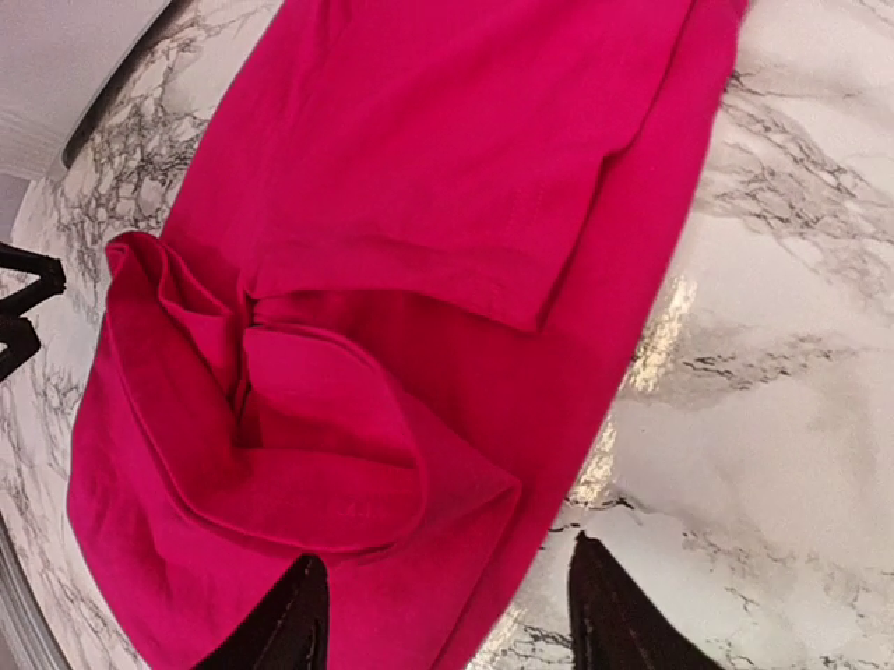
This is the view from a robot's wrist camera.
To point the jaws dead-on at the red cloth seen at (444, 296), how much should they move horizontally and vertically in the end effector's frame? I need it in centimetres. Round it. 0 to the right, then 3 up
The red cloth is how far from the camera? I need it in centimetres. Round it. Digits only. 15
